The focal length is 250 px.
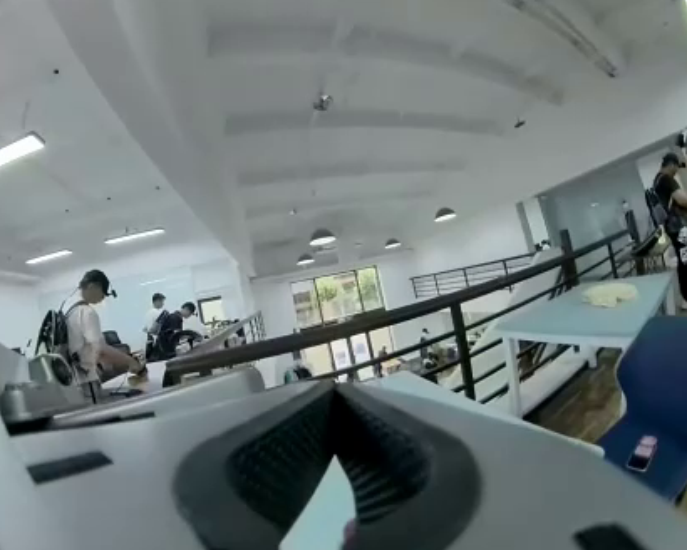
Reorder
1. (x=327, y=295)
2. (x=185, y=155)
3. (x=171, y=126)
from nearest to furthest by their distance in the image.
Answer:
(x=171, y=126)
(x=185, y=155)
(x=327, y=295)

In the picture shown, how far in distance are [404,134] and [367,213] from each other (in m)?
3.115

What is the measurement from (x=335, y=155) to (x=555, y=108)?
14.352ft

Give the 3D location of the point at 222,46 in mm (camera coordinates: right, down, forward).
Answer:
(-1106, -2069, 1666)

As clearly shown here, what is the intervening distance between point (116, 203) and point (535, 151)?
8.247 metres

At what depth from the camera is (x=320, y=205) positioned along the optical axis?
606.8 centimetres

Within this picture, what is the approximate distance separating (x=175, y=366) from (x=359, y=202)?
19.279ft

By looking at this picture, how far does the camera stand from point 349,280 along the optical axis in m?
7.072

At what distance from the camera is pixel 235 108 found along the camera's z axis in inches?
103.48

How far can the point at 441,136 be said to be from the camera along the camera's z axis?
4.229 meters

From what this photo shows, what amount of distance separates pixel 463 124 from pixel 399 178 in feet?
6.234

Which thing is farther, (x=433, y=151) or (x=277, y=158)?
(x=433, y=151)

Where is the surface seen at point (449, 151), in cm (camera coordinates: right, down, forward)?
(229.2, -262.3, 485.7)

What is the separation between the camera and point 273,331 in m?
6.724

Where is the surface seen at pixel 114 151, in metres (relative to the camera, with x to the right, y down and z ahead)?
(-3.149, -1.657, 2.533)

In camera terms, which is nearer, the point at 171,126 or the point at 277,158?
the point at 171,126

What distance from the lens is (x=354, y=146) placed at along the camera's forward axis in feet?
13.470

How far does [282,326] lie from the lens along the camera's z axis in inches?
266.95

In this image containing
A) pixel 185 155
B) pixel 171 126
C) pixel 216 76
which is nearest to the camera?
pixel 171 126

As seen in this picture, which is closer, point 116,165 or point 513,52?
point 513,52

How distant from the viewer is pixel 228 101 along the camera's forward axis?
2.481m

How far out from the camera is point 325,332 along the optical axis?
3.861 ft

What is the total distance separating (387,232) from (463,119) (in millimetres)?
3692
